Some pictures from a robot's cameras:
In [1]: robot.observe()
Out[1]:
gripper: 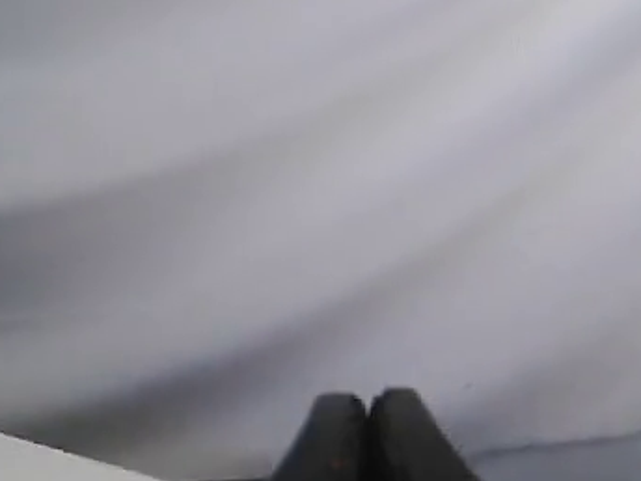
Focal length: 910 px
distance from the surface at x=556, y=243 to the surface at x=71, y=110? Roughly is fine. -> Approximately 20 inches
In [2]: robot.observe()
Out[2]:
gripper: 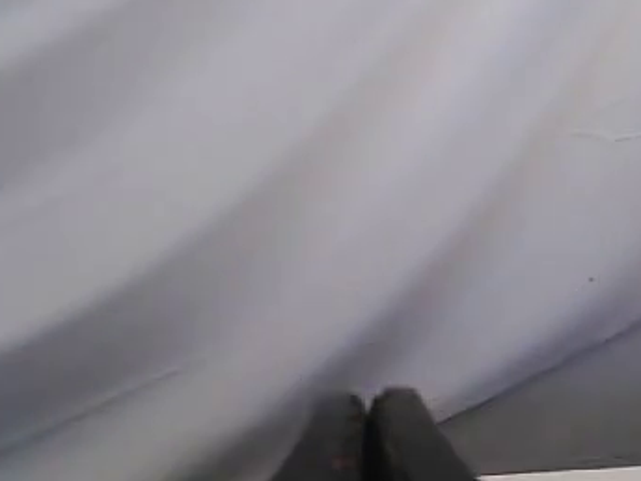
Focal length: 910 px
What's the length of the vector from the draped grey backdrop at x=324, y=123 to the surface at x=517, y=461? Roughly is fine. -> Approximately 17 inches
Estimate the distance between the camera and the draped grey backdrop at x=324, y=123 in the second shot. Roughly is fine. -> Approximately 37 inches
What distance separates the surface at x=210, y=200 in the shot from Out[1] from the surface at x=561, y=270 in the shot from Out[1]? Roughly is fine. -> Approximately 15 inches
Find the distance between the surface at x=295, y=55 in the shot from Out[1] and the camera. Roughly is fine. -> Approximately 35 inches
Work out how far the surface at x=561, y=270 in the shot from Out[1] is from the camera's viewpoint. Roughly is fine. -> Approximately 37 inches
